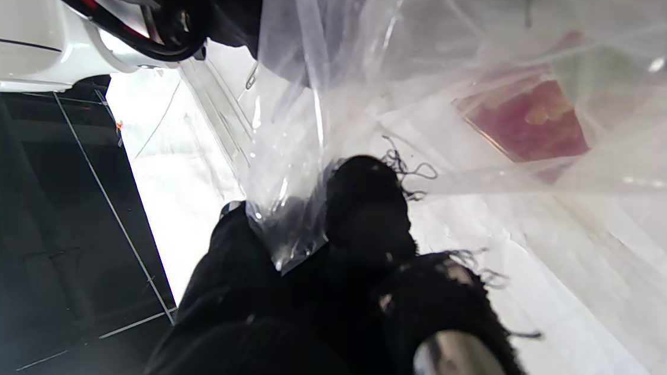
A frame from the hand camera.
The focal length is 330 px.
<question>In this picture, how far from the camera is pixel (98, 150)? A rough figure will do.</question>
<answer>around 237 centimetres</answer>
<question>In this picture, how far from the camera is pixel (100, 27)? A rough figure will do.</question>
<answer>around 13 centimetres</answer>
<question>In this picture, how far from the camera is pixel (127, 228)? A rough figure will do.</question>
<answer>around 216 centimetres</answer>
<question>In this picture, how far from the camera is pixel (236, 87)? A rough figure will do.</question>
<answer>around 73 centimetres</answer>
